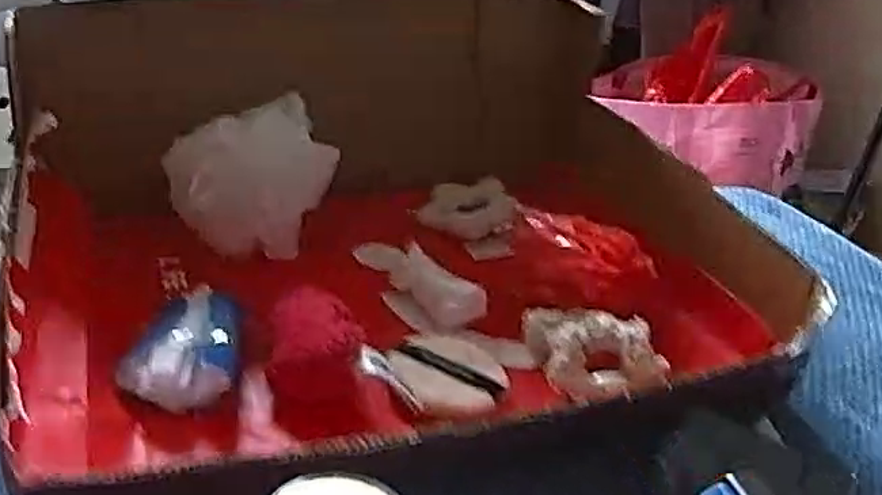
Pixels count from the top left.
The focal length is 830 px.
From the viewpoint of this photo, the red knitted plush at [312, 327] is 35.3 cm away.
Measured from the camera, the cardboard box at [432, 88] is 51.9 cm away.
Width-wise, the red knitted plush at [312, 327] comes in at 3.8 cm.
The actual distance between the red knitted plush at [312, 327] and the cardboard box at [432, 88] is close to 22.3 cm.
